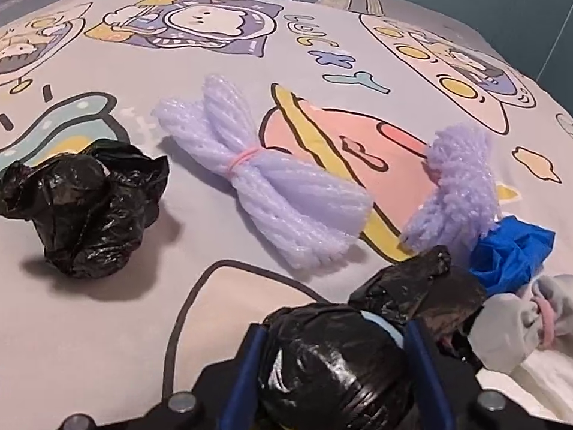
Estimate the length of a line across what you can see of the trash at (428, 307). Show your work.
Physical size ≈ 3.8 cm
Endpoints: (388, 267), (453, 332)
Size in pixels = √((453 − 388)² + (332 − 267)²) = 92 px
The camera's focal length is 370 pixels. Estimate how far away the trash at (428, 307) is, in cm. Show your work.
Distance from the camera = focal length × physical size / size in pixels = 370 × 3.8 / 92 = 15.3 cm
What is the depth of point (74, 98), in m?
0.233
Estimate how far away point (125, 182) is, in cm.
14.0
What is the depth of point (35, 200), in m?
0.108
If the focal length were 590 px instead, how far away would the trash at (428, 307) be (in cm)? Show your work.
Distance from the camera = focal length × physical size / size in pixels = 590 × 3.8 / 92 = 24.4 cm
